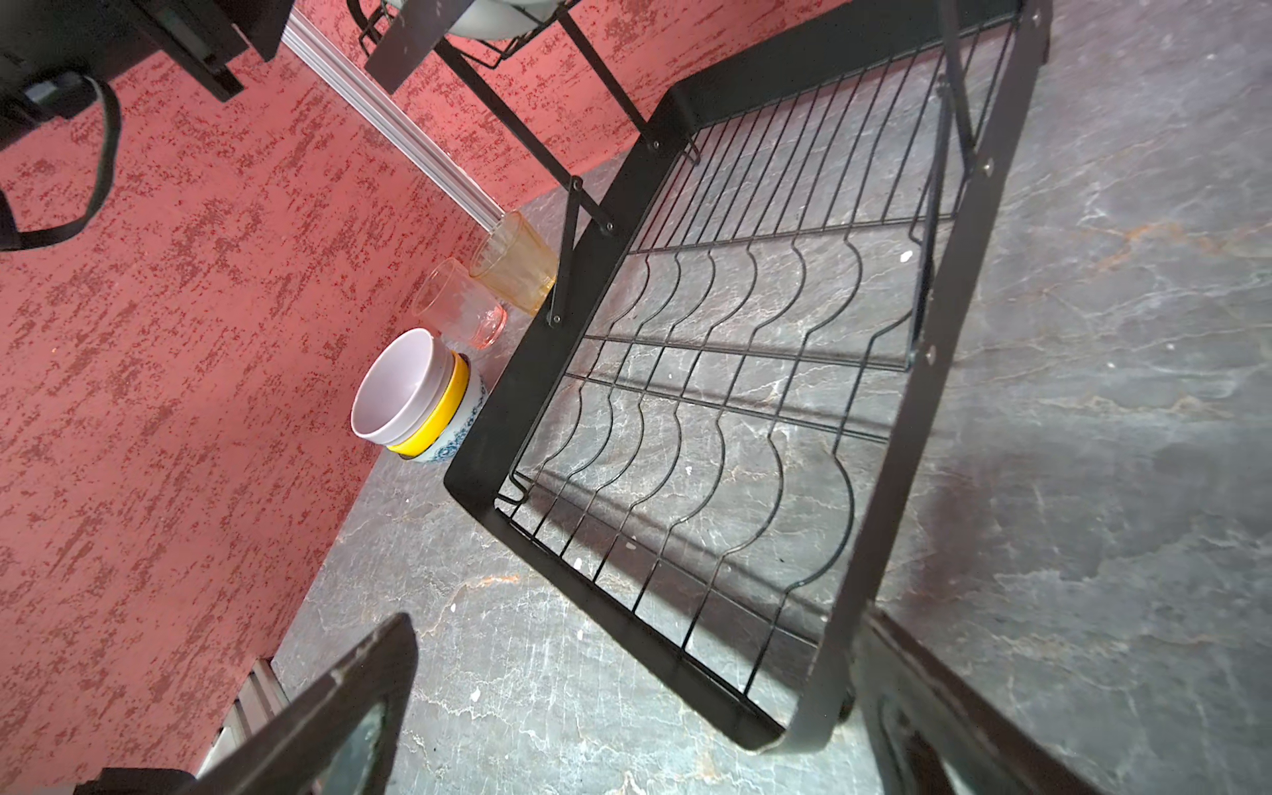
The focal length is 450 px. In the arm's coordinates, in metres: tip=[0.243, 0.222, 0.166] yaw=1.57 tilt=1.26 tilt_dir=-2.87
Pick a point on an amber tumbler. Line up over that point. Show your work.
Amber tumbler: pixel (515, 265)
Spot straight below the gripper: (800, 693)
Offset right in the picture ≈ -0.193 m
Offset up in the picture ≈ 0.359 m
Picture right, in the arm's axes = (cos(yaw), sin(yaw)) = (cos(1.57), sin(1.57)) = (0.001, 1.000)
Picture up, in the arm's axes = (-sin(yaw), cos(yaw)) = (-1.000, 0.001)
Move = offset right × picture right + offset up × picture up = -0.193 × (0.001, 1.000) + 0.359 × (-1.000, 0.001) = (-0.359, -0.193) m
Goal = tip + move = (0.243, 0.222) + (-0.359, -0.193) = (-0.116, 0.029) m
Length of the move = √((-0.359)² + (-0.193)²) = 0.408 m
Already lined up (within 0.02 m)? 0.408 ≥ 0.02, so no
